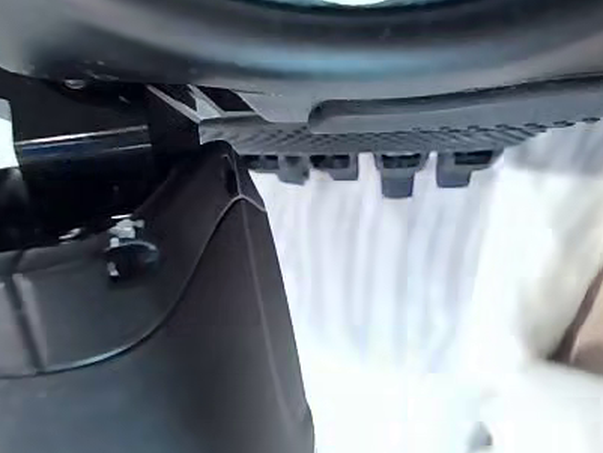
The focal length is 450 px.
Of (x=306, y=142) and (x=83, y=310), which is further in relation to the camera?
(x=306, y=142)

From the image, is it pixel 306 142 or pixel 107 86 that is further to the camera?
pixel 306 142

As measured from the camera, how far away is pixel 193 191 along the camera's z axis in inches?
2.30

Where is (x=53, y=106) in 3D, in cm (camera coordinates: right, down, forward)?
(-3.2, -1.6, 6.0)

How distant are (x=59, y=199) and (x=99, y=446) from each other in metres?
0.032

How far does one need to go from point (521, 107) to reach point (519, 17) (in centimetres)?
2.3

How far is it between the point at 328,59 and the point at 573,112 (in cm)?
4.6

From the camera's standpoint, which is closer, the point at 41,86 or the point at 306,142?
the point at 41,86

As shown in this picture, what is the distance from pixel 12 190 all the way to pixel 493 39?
6.4 cm

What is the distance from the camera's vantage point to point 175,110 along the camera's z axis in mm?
64

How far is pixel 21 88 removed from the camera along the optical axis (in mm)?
62

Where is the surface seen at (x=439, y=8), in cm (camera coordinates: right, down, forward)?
(1.5, -2.4, 4.8)

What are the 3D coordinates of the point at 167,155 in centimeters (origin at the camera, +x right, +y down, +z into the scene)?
(-1.8, -1.0, 6.2)

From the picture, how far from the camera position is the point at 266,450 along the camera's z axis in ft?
0.231

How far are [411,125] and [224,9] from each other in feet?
0.127

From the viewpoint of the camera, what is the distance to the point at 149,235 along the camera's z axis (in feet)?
0.168

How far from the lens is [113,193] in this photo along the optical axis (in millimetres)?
63

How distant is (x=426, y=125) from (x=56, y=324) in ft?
0.197

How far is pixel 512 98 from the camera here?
0.210 ft

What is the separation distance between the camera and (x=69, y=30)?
49 mm

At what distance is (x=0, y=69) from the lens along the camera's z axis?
6.2 cm
